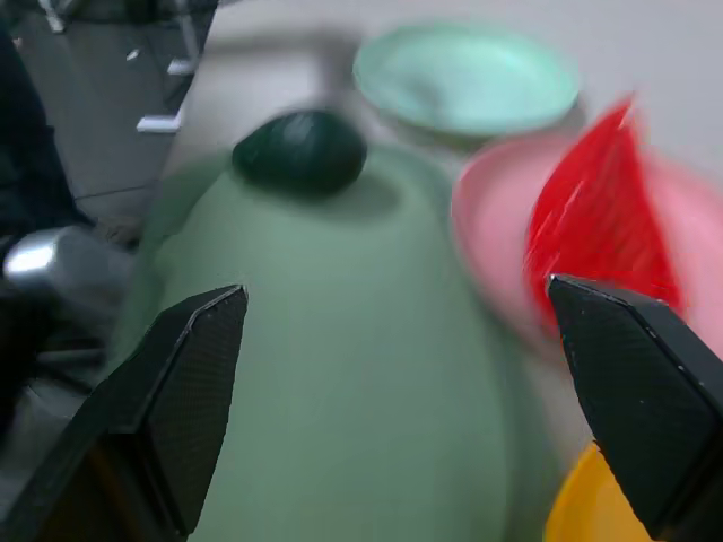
camera-nearest of point (598, 145) and point (673, 518): point (673, 518)
more distant of point (351, 143) / point (38, 276): point (38, 276)
lens-to-point (447, 452) distance: 0.194 m
point (712, 230) camera distance: 0.275 m
distance from point (447, 452) to point (673, 518): 0.137 m
distance from camera to point (672, 349): 0.064 m
